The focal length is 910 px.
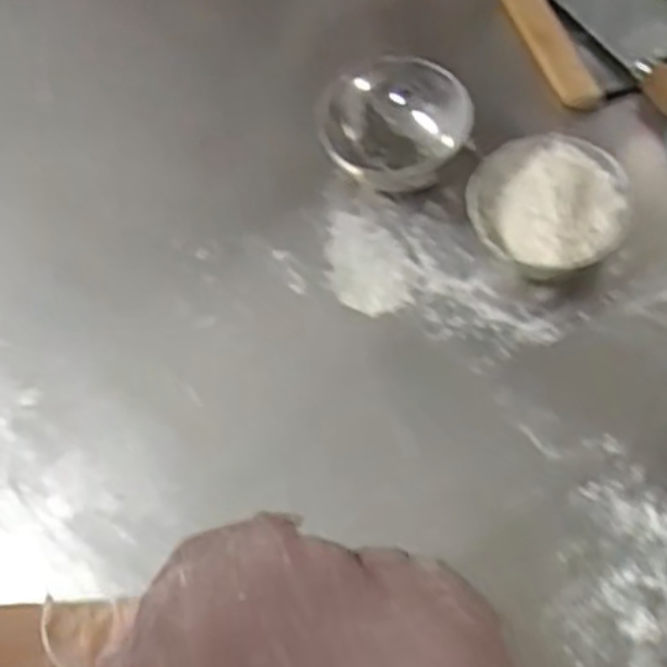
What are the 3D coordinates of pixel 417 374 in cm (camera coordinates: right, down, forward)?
(5.9, 2.9, 64.1)

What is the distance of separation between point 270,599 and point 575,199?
361 millimetres

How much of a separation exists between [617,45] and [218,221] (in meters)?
0.367

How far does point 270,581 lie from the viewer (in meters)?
0.432

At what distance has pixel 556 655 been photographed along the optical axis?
534 mm

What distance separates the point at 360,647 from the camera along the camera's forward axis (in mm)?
434

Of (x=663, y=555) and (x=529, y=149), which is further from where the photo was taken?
(x=529, y=149)

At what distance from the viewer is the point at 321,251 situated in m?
0.704

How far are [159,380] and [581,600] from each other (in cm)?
33.0

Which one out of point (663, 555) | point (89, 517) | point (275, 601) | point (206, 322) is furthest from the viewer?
point (206, 322)

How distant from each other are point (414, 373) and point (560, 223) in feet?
0.476

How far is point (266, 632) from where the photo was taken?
419mm

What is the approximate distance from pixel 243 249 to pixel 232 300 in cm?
4.5

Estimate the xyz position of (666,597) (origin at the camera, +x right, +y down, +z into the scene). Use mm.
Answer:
(206, 164, 540)

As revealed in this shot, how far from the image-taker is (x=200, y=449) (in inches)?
25.24

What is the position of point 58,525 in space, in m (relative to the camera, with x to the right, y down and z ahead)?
(-0.178, 0.126, 0.614)

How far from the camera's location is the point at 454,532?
58.5 centimetres

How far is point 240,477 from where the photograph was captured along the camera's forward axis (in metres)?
0.629

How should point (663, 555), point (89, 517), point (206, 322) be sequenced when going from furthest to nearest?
point (206, 322)
point (89, 517)
point (663, 555)

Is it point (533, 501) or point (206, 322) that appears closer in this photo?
point (533, 501)

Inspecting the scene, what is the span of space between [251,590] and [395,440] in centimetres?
22.0

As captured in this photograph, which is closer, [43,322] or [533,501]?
[533,501]

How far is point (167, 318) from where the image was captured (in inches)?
27.20
